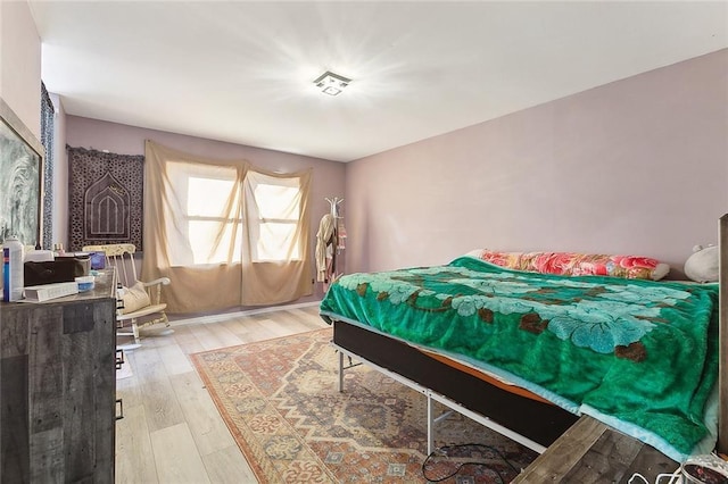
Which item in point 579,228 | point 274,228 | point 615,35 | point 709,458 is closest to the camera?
point 709,458

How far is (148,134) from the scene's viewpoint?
3.77 meters

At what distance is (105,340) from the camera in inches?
44.1

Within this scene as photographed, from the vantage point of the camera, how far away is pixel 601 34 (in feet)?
6.47

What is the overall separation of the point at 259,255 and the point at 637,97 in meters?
4.37

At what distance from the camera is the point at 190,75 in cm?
248

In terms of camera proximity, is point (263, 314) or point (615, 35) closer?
point (615, 35)

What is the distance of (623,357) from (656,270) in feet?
5.30

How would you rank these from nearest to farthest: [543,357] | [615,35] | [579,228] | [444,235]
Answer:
[543,357], [615,35], [579,228], [444,235]

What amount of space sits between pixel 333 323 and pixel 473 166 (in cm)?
235

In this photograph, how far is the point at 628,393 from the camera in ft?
3.43

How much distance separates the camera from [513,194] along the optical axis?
10.6ft

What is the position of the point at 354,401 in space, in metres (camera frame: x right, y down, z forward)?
(-0.07, 1.12, 2.25)

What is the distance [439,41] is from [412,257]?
9.02ft

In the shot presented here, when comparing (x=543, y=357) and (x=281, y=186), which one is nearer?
(x=543, y=357)

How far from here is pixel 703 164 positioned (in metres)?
2.19

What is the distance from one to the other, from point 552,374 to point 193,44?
2.70m

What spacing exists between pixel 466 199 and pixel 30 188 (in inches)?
139

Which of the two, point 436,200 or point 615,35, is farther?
point 436,200

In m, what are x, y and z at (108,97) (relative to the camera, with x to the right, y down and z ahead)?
(-2.30, -1.31, 2.88)

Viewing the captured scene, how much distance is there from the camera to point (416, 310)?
1.78 m

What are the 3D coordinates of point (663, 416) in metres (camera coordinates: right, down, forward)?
(0.90, 0.52, 0.96)

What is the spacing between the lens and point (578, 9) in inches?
69.0
